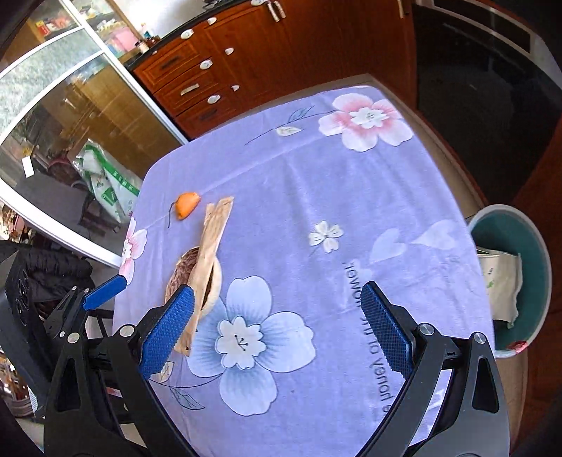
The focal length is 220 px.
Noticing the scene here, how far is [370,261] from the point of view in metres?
0.212

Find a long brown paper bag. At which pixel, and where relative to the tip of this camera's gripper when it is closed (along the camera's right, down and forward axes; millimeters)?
(211, 246), offset (-78, -13, 110)

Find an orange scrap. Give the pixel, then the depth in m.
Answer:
[187,205], 0.333 m

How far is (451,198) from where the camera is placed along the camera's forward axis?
20.1cm

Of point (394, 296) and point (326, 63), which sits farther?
point (326, 63)

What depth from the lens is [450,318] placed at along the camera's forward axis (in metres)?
0.151

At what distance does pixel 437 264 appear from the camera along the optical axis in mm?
181

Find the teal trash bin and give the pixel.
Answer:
[534,246]

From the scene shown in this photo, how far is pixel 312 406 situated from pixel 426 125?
1058 mm

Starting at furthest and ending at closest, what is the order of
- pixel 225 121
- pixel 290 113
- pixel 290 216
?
pixel 225 121 > pixel 290 113 > pixel 290 216

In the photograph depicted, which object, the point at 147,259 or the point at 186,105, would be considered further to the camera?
the point at 186,105

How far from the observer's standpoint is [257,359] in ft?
0.672

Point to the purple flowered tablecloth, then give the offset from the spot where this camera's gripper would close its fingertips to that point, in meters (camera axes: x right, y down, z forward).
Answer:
(316, 197), offset (0.048, -0.073, 0.142)

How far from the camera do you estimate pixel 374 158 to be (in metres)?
0.266

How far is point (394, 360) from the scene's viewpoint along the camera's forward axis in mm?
66

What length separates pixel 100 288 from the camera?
159 millimetres

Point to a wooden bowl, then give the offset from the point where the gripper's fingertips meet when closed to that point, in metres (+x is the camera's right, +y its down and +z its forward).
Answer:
[179,272], offset (-0.140, 0.029, 0.148)

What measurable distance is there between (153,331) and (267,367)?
0.173 metres

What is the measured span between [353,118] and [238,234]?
0.864ft

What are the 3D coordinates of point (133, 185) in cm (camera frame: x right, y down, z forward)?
(-74.0, -20.9, 91.2)

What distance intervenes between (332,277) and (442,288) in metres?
0.124

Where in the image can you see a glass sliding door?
(70, 116)

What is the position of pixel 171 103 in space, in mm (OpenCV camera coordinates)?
(-636, -734, 1031)
